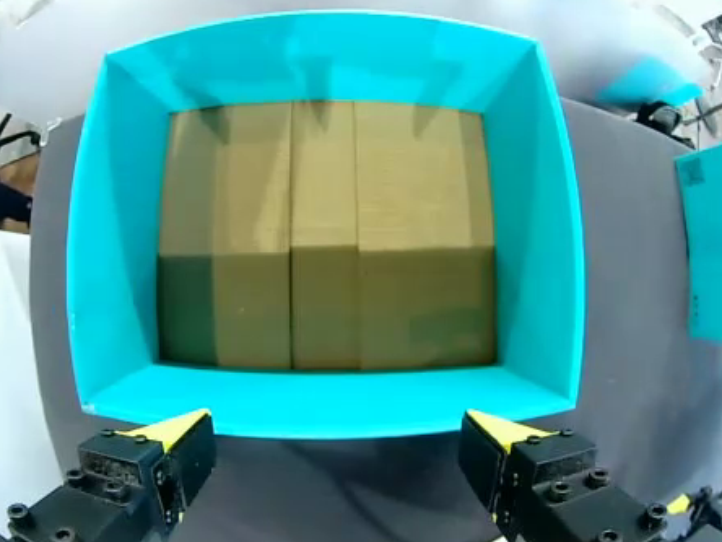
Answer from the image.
How far off is point [228, 432] from whoever took this picture? Use a full sentence. Answer: The camera sees point [228, 432] at a depth of 0.189 m.
camera to point [171, 119] distance pls
Use a full sentence. Answer: The photo places point [171, 119] at a depth of 0.324 m.
Give me the depth of point [186, 49]. Use a full sentence. Answer: From the viewpoint of this photo, point [186, 49] is 0.224 m away.
Tell me the distance from the viewpoint to point [166, 222]. Use a full sentence. Answer: The range from the camera to point [166, 222] is 0.321 m.
Say the depth of point [355, 495]. Use a full sentence. Answer: Relative to the camera, point [355, 495] sits at a depth of 0.328 m.
Which of point [100, 166] and point [75, 87] is the camera farther from? Use a full sentence. Answer: Of point [100, 166] and point [75, 87], the camera is farther from point [75, 87].
Give an estimate of the distance between point [171, 119] and point [100, 166]. Use a full sentence. Answer: The actual distance between point [171, 119] and point [100, 166] is close to 0.144 m.
